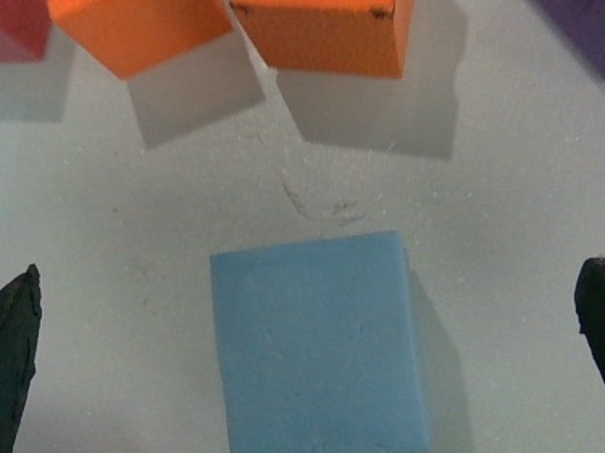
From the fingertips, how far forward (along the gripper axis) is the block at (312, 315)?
Roughly 0.061 metres.

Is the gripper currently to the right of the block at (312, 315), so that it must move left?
No.

